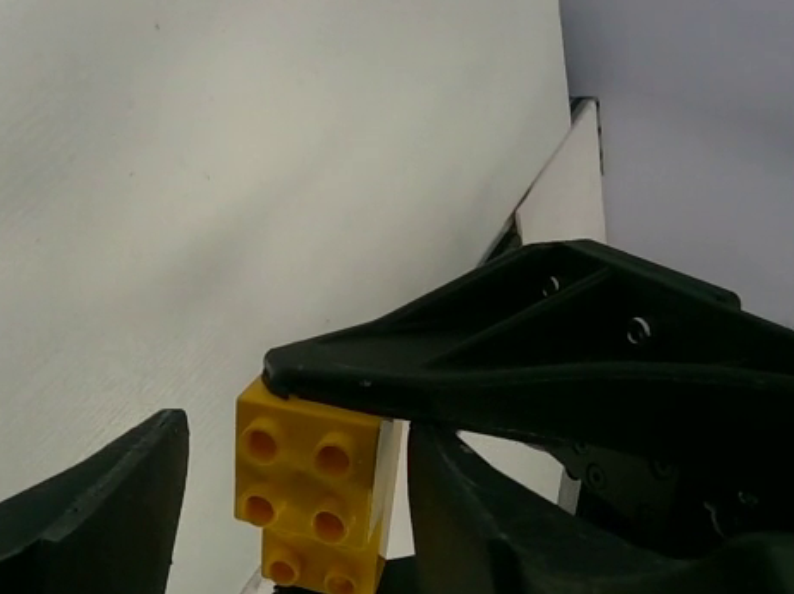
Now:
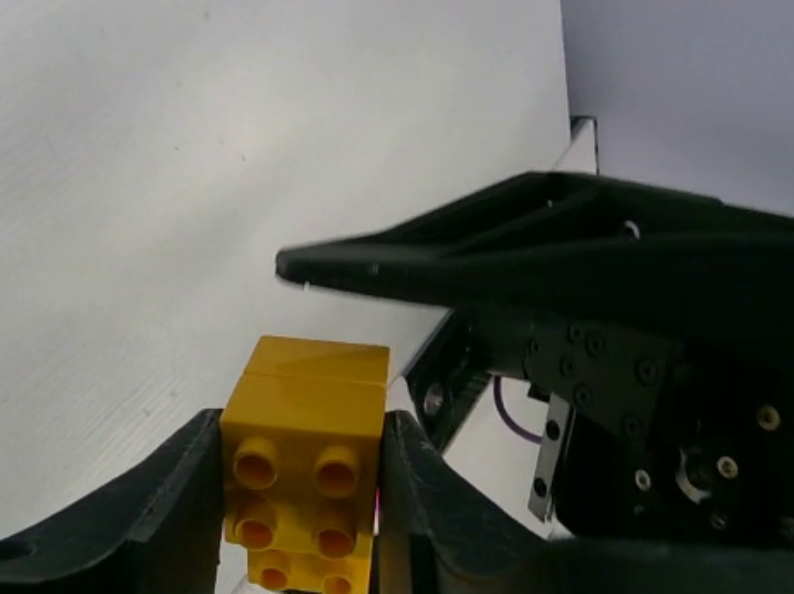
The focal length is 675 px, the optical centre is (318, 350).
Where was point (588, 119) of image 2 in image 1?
[590, 100]
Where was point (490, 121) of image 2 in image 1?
[481, 113]
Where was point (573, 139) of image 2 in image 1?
[574, 123]
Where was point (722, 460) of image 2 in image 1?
hidden
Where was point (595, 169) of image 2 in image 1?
[598, 152]
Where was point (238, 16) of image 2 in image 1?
[192, 27]
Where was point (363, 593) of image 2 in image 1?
moved
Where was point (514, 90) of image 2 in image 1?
[507, 78]
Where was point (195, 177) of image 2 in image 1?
[152, 205]
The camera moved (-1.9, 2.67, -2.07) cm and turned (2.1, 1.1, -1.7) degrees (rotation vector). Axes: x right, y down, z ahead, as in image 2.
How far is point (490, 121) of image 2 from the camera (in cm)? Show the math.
Same point in image 1: (481, 113)
Lens distortion: small
Corrected for the turn = (481, 113) rotated by (-2.1, -1.1, 1.7) degrees = (472, 146)
Disparity in y = 146 - 121 = 25 px
Pixels from centre = 146 - 350 = -204 px
Depth = (focal length * move down - pixels from centre * move ahead) / disparity = (675 * 2.67 - (-204) * (-2.07)) / 25 = (1802.25 - 422.28) / 25 = 1379.97 / 25 = 55.2 cm
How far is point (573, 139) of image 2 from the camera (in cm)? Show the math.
Same point in image 1: (574, 123)
Lens distortion: small
Corrected for the turn = (574, 123) rotated by (-2.1, -1.1, 1.7) degrees = (563, 159)
Disparity in y = 159 - 139 = 20 px
Pixels from centre = 159 - 350 = -191 px
Depth = (focal length * move down - pixels from centre * move ahead) / disparity = (675 * 2.67 - (-191) * (-2.07)) / 20 = (1802.25 - 395.37) / 20 = 1406.88 / 20 = 70.3 cm
